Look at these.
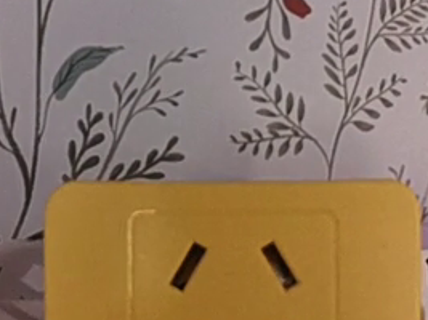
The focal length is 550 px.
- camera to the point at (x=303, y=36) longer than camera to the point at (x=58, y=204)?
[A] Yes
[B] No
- A
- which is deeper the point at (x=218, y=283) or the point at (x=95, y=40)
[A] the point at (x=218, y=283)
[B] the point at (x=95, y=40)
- B
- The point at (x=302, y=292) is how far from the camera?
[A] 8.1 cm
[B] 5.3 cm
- A
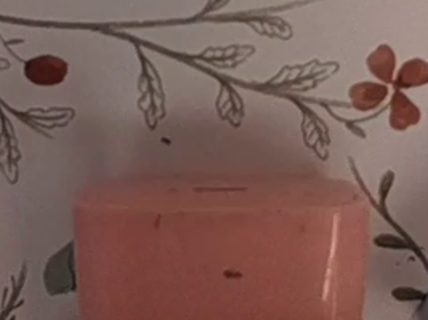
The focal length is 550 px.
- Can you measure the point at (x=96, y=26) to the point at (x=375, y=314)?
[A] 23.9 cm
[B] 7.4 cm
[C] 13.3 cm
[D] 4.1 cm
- B
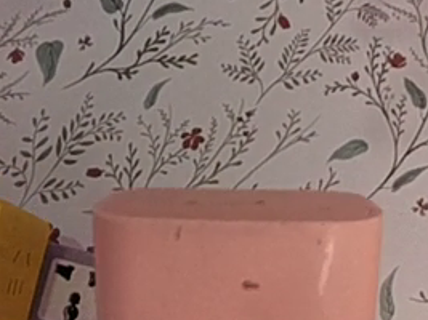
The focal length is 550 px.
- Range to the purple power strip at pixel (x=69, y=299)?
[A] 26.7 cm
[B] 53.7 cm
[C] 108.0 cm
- A
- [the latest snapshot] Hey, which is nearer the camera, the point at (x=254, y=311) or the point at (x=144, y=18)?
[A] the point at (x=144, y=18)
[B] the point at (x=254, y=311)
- B
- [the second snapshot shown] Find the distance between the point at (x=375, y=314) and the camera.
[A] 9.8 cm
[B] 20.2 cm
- A
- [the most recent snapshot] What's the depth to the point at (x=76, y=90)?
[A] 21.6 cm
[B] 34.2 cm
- B
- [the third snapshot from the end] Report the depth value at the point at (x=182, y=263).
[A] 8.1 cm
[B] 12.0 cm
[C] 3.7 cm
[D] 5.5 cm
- A
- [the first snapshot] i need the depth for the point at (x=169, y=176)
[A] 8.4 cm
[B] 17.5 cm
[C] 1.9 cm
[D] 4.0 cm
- B
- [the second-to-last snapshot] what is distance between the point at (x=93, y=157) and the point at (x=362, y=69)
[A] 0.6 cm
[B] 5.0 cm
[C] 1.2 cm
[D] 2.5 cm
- B
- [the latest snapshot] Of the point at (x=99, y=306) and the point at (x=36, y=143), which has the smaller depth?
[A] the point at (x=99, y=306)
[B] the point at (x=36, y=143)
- A
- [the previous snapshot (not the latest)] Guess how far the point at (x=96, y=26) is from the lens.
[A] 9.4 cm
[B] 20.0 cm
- A
